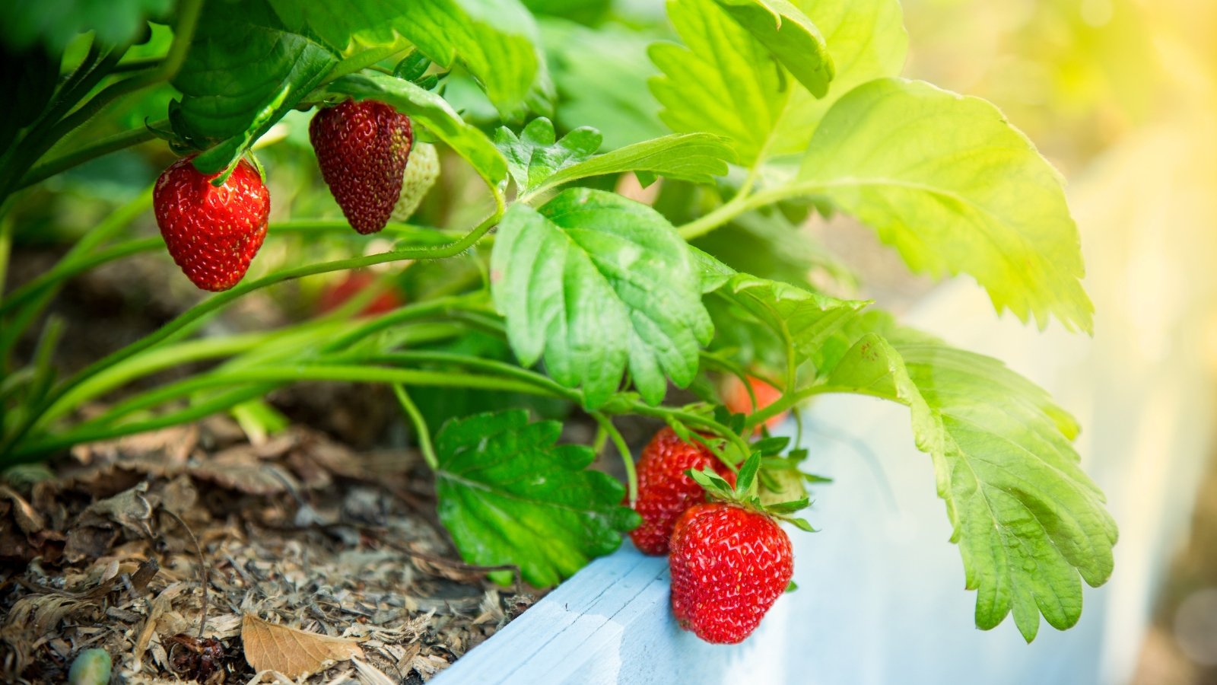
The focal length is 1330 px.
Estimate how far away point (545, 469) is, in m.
0.351
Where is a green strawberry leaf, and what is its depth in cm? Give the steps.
Pixel: (989, 470)
Edges: (875, 312), (1080, 614)
Size in the image = √((1080 − 875)² + (614 − 312)²) = 365 px
True size ≈ 8.3 cm
Distance = focal length × true size / size in the image = 1330 × 8.3 / 365 = 30.2 cm
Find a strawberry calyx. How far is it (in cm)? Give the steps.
Pixel: (751, 492)
Edges: (689, 469), (815, 529)
Size in the image = √((815 − 689)² + (529 − 469)²) = 140 px
True size ≈ 3.3 cm
Distance = focal length × true size / size in the image = 1330 × 3.3 / 140 = 31.4 cm
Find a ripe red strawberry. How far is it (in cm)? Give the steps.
Pixel: (727, 569)
Edges: (712, 641), (740, 506)
Size in the image = √((740 − 712)² + (641 − 506)²) = 138 px
True size ≈ 3.2 cm
Distance = focal length × true size / size in the image = 1330 × 3.2 / 138 = 30.8 cm
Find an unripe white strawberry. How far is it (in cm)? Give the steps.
Pixel: (417, 180)
Edges: (399, 221), (430, 144)
Size in the image = √((430 − 399)² + (221 − 144)²) = 83 px
True size ≈ 2.1 cm
Distance = focal length × true size / size in the image = 1330 × 2.1 / 83 = 33.7 cm
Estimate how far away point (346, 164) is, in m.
0.299
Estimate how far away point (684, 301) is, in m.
0.269
